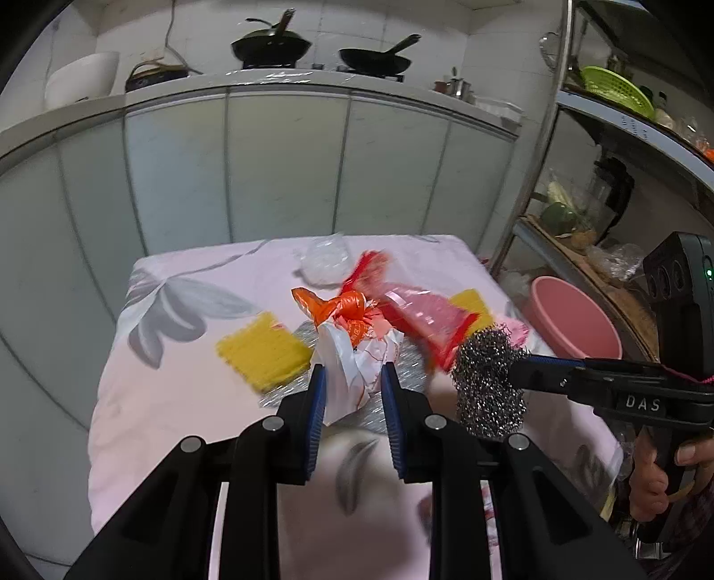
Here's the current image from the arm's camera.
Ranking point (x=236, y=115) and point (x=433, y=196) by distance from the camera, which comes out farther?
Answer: Point (x=433, y=196).
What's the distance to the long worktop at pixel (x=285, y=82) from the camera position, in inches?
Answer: Around 24.5 inches.
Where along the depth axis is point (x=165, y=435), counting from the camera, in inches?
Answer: Around 6.5 inches.
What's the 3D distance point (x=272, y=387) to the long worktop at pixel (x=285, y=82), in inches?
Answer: Around 34.0 inches.
